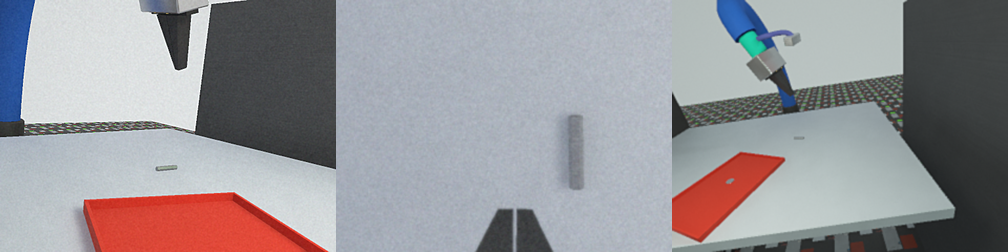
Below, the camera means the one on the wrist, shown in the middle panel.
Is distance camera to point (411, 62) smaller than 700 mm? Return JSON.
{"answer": true}
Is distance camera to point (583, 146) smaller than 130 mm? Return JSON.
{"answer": false}
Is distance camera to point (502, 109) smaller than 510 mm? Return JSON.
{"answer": true}
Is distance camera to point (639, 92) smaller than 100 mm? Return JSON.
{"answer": false}
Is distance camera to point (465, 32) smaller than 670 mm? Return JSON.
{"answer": true}
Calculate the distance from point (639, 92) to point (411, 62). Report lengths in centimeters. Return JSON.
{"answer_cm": 13}
